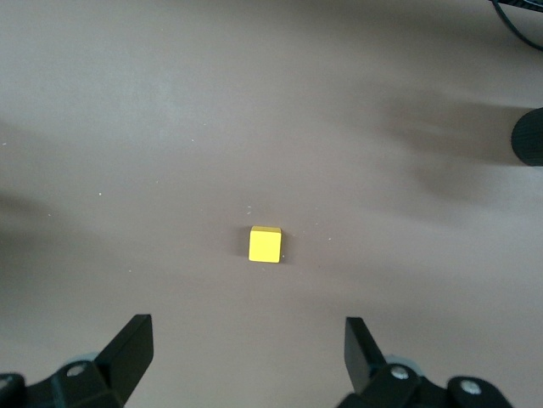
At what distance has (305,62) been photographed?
54.7 centimetres

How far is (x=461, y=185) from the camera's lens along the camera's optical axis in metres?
0.562

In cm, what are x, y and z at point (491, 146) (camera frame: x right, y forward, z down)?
(37.1, 55.3, -10.0)

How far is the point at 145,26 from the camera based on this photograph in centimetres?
54.8

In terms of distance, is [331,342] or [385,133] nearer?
[385,133]

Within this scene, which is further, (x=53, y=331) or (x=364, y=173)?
(x=53, y=331)

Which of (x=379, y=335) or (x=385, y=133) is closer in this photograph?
(x=385, y=133)

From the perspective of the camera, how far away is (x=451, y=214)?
56.8 centimetres

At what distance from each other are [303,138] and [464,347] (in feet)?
1.569

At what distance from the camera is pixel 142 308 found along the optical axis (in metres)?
0.604

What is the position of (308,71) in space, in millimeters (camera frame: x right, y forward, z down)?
(58, 549, -223)

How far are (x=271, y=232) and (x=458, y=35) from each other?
1.463 feet

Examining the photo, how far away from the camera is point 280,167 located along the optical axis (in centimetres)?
56.8

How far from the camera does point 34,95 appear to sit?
1.856 ft

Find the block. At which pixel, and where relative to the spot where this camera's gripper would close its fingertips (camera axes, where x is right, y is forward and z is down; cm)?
(265,245), offset (-0.3, 37.0, 0.5)

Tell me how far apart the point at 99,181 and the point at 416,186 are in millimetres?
555

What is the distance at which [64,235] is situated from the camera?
1.943 feet

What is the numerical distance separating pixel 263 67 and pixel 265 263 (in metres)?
0.336
